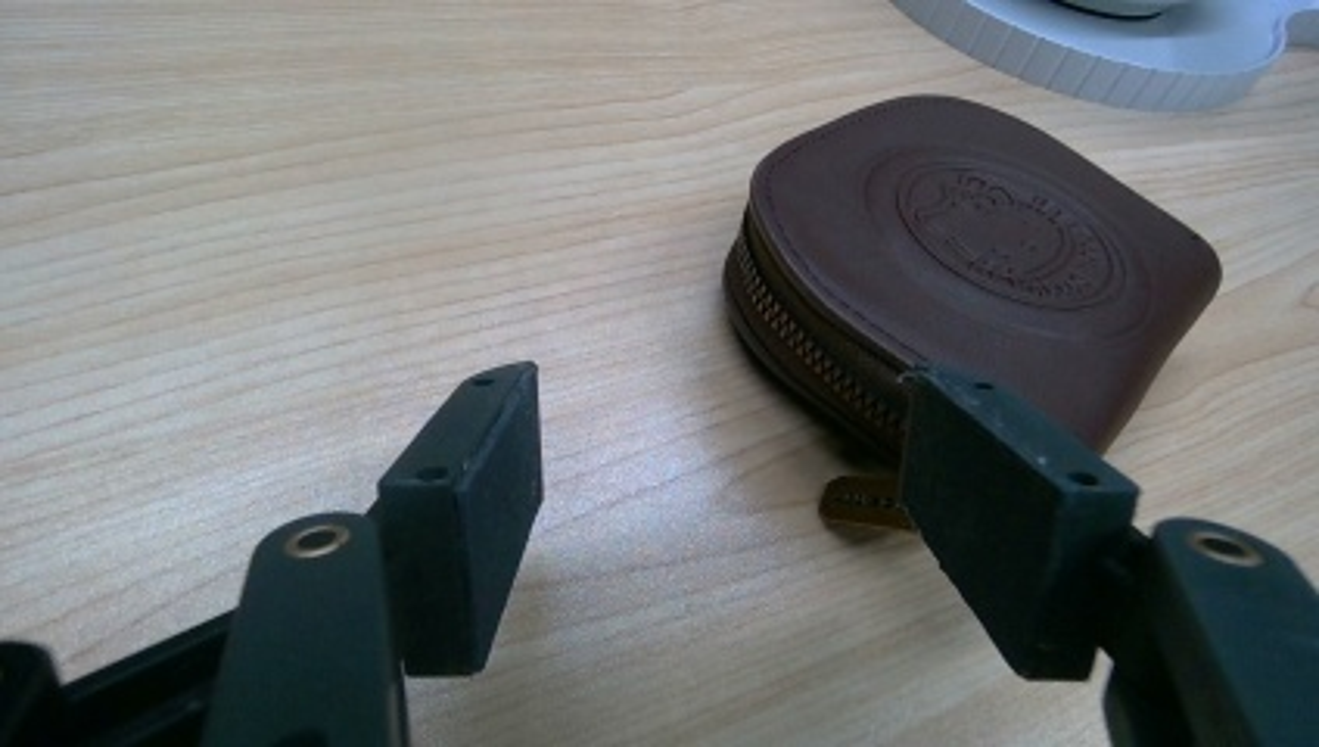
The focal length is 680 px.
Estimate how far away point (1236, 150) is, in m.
0.238
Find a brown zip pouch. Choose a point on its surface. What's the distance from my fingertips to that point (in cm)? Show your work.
Where the fingertips would meet: pixel (717, 418), depth ~ 11.4 cm
Brown zip pouch: pixel (947, 244), depth ~ 13.4 cm
Forward = object depth - fingertip depth = 13.4 - 11.4 = 2.0 cm
Right of the fingertips ~ 4.8 cm
Down from the fingertips ~ -3.3 cm
Straight-line distance = sqrt(forward**2 + right**2 + down**2) = sqrt(2.0**2 + 4.8**2 + (-3.3)**2) = 6.2 cm
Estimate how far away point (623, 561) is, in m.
0.120
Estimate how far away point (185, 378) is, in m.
0.128
